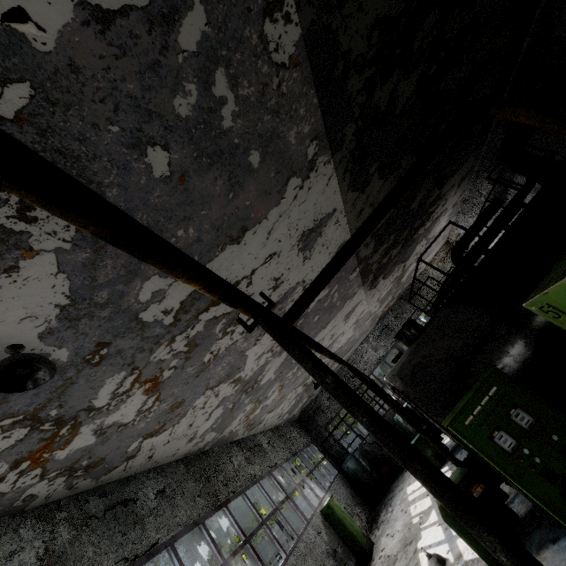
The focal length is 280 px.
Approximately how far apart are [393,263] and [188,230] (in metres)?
12.2

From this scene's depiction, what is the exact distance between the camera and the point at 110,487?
22.6 feet

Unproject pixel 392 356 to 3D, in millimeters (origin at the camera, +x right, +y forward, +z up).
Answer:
(20286, 52562, -13716)

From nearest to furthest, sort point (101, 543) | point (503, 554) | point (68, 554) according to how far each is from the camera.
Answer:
1. point (503, 554)
2. point (68, 554)
3. point (101, 543)

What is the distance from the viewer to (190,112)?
332 cm

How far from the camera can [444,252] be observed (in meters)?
22.1

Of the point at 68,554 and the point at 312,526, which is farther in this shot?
the point at 312,526

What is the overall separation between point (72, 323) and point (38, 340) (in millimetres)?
393

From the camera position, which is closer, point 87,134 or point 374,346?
point 87,134

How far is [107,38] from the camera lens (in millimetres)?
2477

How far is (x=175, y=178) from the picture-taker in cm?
365

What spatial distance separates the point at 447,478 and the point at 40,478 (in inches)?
273

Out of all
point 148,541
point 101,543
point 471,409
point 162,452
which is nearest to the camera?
point 471,409

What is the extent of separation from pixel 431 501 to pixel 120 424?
11442 mm

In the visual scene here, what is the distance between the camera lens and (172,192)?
3.73m

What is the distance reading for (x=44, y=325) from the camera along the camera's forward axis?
3.56 meters

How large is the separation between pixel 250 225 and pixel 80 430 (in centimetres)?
484

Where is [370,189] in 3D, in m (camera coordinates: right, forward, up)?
(2.42, 7.78, 2.57)

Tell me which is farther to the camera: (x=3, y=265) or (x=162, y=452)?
(x=162, y=452)

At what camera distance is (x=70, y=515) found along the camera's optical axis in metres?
5.81

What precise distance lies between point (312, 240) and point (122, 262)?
449cm

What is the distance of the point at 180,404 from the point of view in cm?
725

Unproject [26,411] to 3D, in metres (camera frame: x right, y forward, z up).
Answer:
(-3.72, 4.12, -1.87)
